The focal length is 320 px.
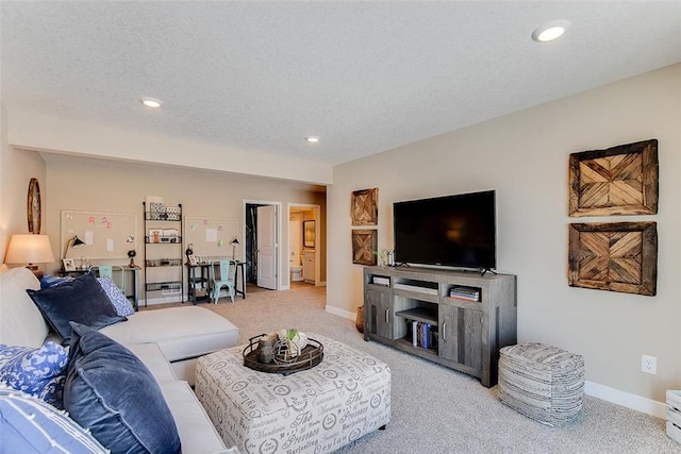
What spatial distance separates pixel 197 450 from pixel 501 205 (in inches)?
118

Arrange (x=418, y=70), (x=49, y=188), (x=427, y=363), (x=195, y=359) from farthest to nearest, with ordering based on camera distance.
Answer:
(x=49, y=188) → (x=427, y=363) → (x=195, y=359) → (x=418, y=70)

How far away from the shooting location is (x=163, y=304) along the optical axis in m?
5.74

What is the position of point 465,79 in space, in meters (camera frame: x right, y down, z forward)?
(0.91, -1.08, 2.35)

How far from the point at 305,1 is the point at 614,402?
132 inches

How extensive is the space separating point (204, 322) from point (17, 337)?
49.4 inches

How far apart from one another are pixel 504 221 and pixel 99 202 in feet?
19.5

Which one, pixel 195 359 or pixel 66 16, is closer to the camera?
pixel 66 16

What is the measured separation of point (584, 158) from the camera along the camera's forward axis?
253cm

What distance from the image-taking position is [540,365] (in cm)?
220

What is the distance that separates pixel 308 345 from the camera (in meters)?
2.34

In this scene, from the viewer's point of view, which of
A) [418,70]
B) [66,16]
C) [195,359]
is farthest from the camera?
[195,359]

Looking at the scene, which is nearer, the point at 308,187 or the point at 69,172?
the point at 69,172

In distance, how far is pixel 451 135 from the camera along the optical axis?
352cm

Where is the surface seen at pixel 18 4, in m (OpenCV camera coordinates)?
(-1.57, -1.09, 1.57)

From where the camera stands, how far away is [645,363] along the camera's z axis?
7.44 feet

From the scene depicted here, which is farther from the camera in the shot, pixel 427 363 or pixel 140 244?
pixel 140 244

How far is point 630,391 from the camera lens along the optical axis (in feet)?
7.66

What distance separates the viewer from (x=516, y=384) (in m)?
2.29

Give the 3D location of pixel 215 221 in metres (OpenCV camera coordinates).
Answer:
(-2.47, -0.11, 6.37)

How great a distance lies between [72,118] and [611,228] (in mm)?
4774

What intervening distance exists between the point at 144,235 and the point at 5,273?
3.51 meters

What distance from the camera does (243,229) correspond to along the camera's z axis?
6719 mm
